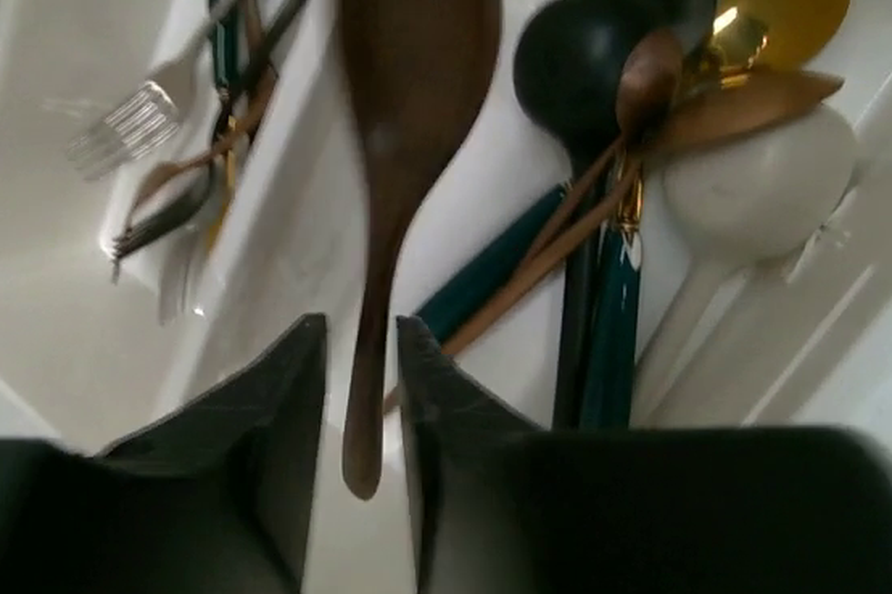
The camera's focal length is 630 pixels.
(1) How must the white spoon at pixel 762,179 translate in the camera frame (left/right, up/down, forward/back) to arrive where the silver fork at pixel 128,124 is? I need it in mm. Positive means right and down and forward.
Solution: -209, -39, 116
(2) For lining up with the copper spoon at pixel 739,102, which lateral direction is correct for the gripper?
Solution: right
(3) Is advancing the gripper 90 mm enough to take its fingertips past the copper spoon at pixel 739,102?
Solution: yes
